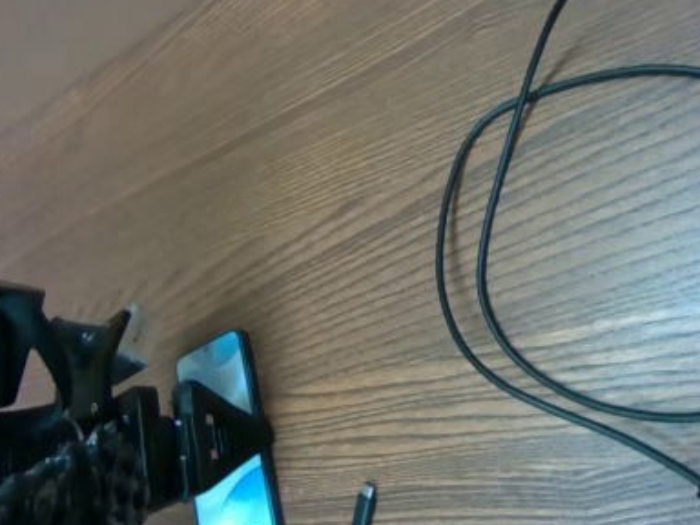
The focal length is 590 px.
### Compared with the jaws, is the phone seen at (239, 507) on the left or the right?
Left

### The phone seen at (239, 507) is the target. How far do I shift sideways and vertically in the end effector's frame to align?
Left by 5.3 inches, down by 10.1 inches

